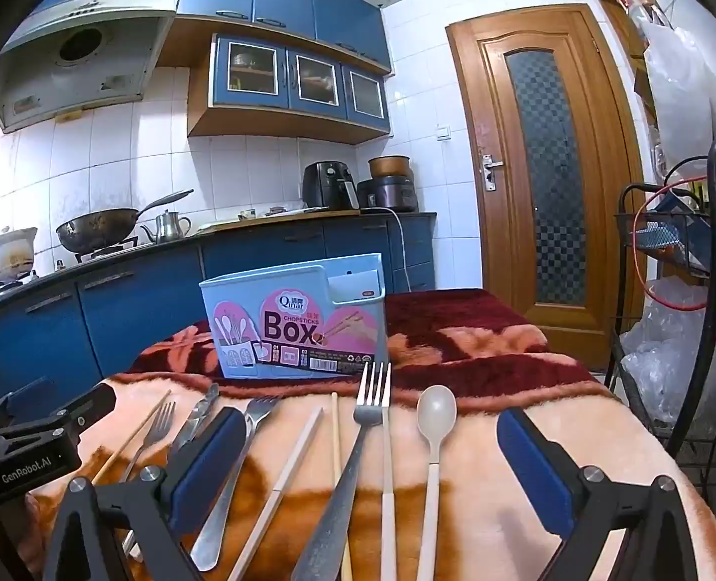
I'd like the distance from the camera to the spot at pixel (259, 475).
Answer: 16 cm.
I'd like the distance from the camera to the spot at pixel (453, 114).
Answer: 140 cm.
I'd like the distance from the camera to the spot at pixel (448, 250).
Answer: 163 cm.
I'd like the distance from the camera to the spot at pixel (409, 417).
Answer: 20 cm.
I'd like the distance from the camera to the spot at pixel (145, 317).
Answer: 68 cm.
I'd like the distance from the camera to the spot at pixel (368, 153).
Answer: 184 cm.
